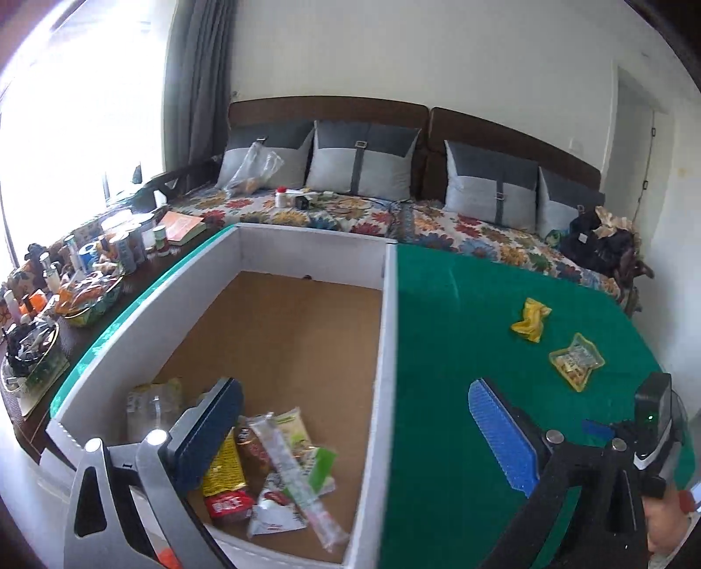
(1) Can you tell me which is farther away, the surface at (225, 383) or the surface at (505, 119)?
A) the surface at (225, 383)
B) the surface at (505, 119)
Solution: B
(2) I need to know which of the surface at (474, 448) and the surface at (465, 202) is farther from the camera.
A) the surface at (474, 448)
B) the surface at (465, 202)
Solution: B
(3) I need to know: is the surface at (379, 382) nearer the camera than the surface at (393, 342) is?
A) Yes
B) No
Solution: A
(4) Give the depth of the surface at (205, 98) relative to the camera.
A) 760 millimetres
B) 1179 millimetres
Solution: B
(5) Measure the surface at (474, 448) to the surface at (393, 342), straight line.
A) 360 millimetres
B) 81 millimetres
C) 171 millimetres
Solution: C
